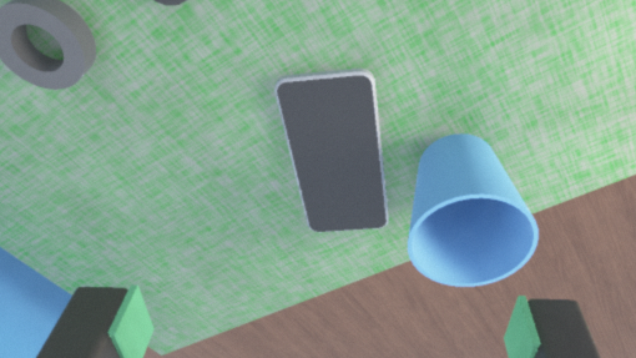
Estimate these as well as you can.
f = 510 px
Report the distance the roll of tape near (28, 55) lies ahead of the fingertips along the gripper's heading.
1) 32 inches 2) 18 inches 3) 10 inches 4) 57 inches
3)
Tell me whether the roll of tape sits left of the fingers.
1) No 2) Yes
2)
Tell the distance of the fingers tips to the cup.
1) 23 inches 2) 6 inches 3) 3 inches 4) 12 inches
4)
